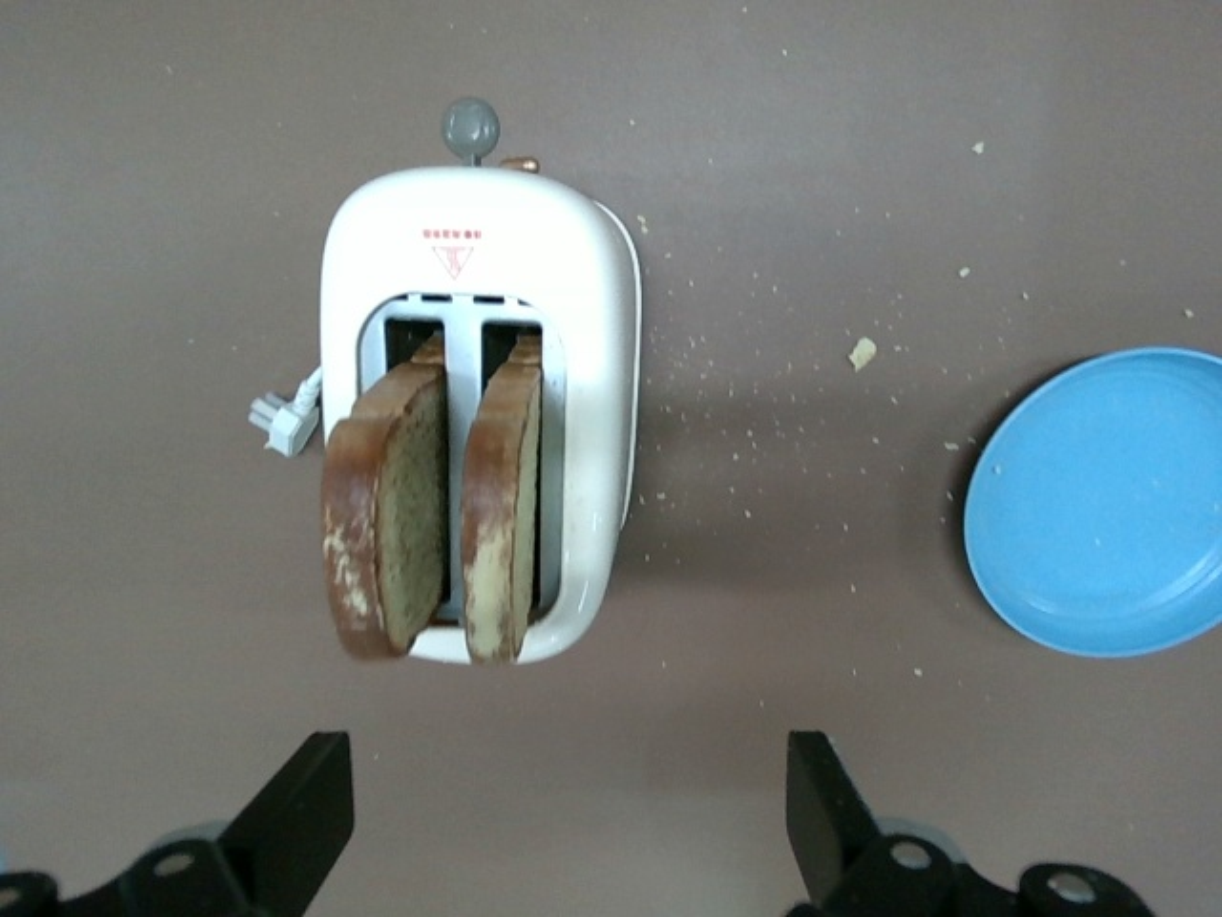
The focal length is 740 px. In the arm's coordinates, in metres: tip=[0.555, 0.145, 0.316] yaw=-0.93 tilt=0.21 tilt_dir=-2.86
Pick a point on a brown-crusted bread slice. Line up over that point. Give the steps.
Brown-crusted bread slice: pixel (503, 440)
Where the gripper would land: (623, 489)
Gap right in the image ~ -0.034 m
Gap up in the image ~ 0.045 m
Image right, in the arm's axes = (cos(yaw), sin(yaw)) = (cos(-0.93), sin(-0.93)) = (0.598, -0.802)
Image up, in the arm's axes = (-sin(yaw), cos(yaw)) = (0.802, 0.598)
Move = gap right * image right + gap up * image up = -0.034 * (0.598, -0.802) + 0.045 * (0.802, 0.598) = (0.016, 0.054) m
New position = tip + move = (0.555, 0.145) + (0.016, 0.054) = (0.571, 0.199) m
Distance to move = sqrt(0.016**2 + 0.054**2) = 0.056 m
Already lined up (within 0.02 m)? 0.056 >= 0.02, so no
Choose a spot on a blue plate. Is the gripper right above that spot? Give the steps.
Blue plate: pixel (1093, 524)
Where the gripper would land: (623, 489)
Gap right in the image ~ 0.294 m
Gap up in the image ~ -0.067 m
Image right, in the arm's axes = (cos(yaw), sin(yaw)) = (cos(-0.93), sin(-0.93)) = (0.598, -0.802)
Image up, in the arm's axes = (-sin(yaw), cos(yaw)) = (0.802, 0.598)
Move = gap right * image right + gap up * image up = 0.294 * (0.598, -0.802) + (-0.067) * (0.802, 0.598) = (0.122, -0.276) m
New position = tip + move = (0.555, 0.145) + (0.122, -0.276) = (0.677, -0.131) m
Distance to move = sqrt(0.122**2 + (-0.276)**2) = 0.302 m
Lined up (within 0.02 m)? 0.302 >= 0.02, so no
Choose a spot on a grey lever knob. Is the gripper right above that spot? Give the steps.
Grey lever knob: pixel (468, 125)
Where the gripper would land: (623, 489)
Gap right in the image ~ -0.060 m
Gap up in the image ~ 0.157 m
Image right, in the arm's axes = (cos(yaw), sin(yaw)) = (cos(-0.93), sin(-0.93)) = (0.598, -0.802)
Image up, in the arm's axes = (-sin(yaw), cos(yaw)) = (0.802, 0.598)
Move = gap right * image right + gap up * image up = -0.060 * (0.598, -0.802) + 0.157 * (0.802, 0.598) = (0.090, 0.142) m
New position = tip + move = (0.555, 0.145) + (0.090, 0.142) = (0.645, 0.287) m
Distance to move = sqrt(0.090**2 + 0.142**2) = 0.168 m
Lined up (within 0.02 m)? 0.168 >= 0.02, so no
